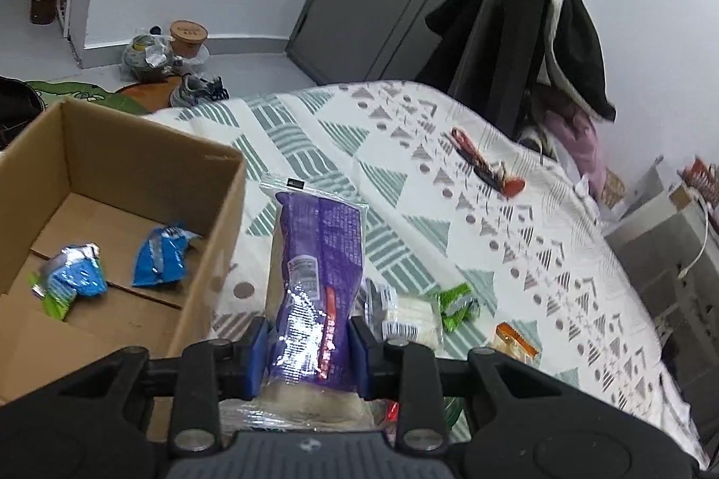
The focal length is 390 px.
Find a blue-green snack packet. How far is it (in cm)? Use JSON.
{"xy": [159, 264], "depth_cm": 25.3}
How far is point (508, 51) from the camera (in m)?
0.63
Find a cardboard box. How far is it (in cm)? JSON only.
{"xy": [95, 174], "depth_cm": 27.2}
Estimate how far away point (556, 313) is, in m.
0.42
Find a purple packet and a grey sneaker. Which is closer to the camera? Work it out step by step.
Purple packet: pixel (323, 231), depth ≈ 16.5 cm
Grey sneaker: pixel (194, 91), depth ≈ 102.7 cm
Compare the depths: 16.5 < 102.7
Closer to the camera: purple packet
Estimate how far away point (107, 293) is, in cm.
24.9
